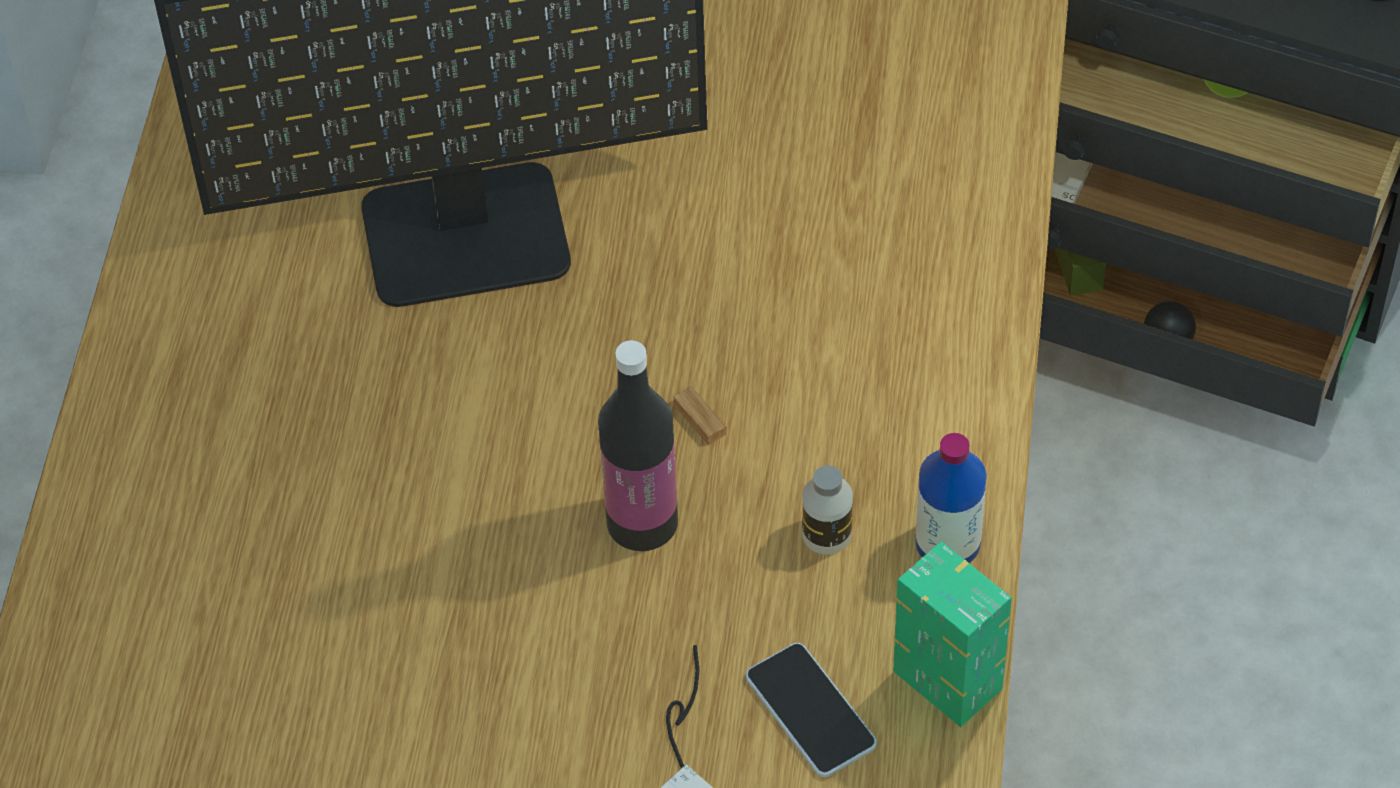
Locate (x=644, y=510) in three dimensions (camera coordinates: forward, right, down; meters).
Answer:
(3.399, -0.057, 0.120)

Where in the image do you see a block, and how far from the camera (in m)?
[699, 415], 3.541 m

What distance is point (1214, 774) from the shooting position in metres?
4.020

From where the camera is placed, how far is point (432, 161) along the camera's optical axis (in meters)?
3.592

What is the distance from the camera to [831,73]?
12.604 feet

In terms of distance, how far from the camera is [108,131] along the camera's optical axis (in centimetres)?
466.1

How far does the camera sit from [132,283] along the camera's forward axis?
12.091 ft

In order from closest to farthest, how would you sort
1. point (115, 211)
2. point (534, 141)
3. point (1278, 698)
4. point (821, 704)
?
1. point (821, 704)
2. point (534, 141)
3. point (1278, 698)
4. point (115, 211)

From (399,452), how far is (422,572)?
0.157 meters

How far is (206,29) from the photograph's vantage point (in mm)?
3356

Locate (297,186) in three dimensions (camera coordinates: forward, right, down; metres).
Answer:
(3.580, -0.438, -0.226)

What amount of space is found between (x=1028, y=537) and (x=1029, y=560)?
3.5 centimetres

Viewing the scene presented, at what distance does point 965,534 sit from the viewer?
339.1 cm

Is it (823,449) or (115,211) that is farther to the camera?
(115,211)

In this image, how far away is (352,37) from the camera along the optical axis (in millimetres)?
3408

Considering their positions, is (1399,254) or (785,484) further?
(1399,254)

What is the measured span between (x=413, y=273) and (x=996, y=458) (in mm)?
685

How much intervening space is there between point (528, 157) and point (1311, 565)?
122.2cm
